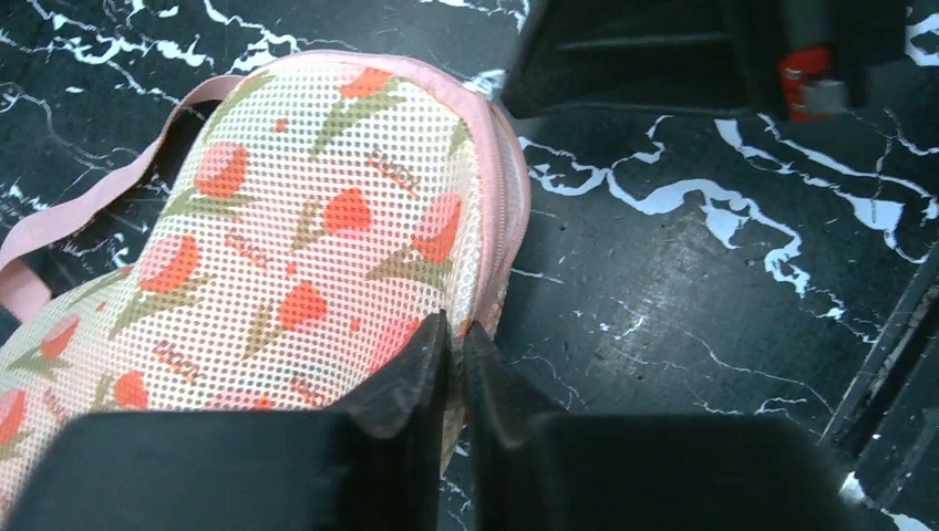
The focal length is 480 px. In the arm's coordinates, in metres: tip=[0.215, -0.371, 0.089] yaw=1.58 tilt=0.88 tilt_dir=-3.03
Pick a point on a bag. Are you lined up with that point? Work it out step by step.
Bag: at (343, 220)
Where the gripper would land if lowered straight down: (479, 310)
Error right in the image ≈ -0.044 m
Error up in the image ≈ 0.037 m
Image right, in the arm's axes = (cos(yaw), sin(yaw)) = (cos(1.58), sin(1.58)) = (-0.009, 1.000)
Image up, in the arm's axes = (-sin(yaw), cos(yaw)) = (-1.000, -0.009)
Move = error right × image right + error up × image up = -0.044 × (-0.009, 1.000) + 0.037 × (-1.000, -0.009) = (-0.037, -0.044) m
Target = tip + move = (0.215, -0.371) + (-0.037, -0.044) = (0.178, -0.415) m
Distance to move = √((-0.037)² + (-0.044)²) = 0.057 m
Lined up (within 0.02 m)? 0.057 ≥ 0.02, so no
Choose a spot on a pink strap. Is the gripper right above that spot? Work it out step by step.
Pink strap: at (47, 226)
Where the gripper would land if lowered straight down: (479, 310)
Error right in the image ≈ -0.234 m
Error up in the image ≈ 0.043 m
Image right, in the arm's axes = (cos(yaw), sin(yaw)) = (cos(1.58), sin(1.58)) = (-0.009, 1.000)
Image up, in the arm's axes = (-sin(yaw), cos(yaw)) = (-1.000, -0.009)
Move = error right × image right + error up × image up = -0.234 × (-0.009, 1.000) + 0.043 × (-1.000, -0.009) = (-0.041, -0.234) m
Target = tip + move = (0.215, -0.371) + (-0.041, -0.234) = (0.174, -0.605) m
Distance to move = √((-0.041)² + (-0.234)²) = 0.238 m
Lined up (within 0.02 m)? 0.238 ≥ 0.02, so no
